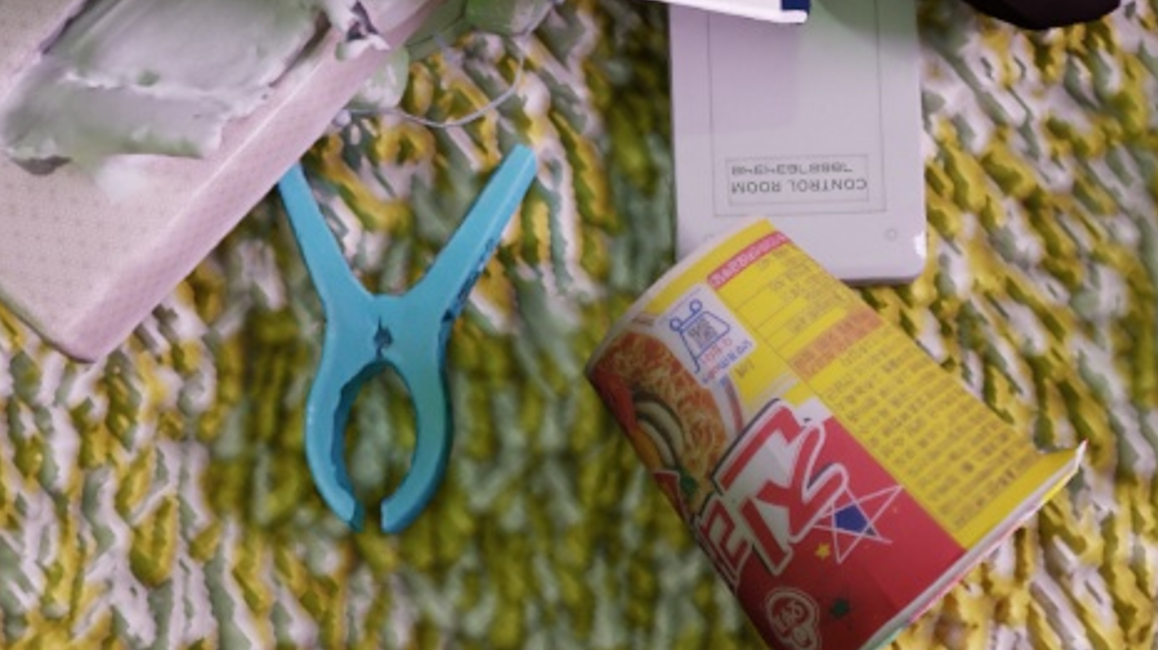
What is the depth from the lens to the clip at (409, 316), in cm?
66.6
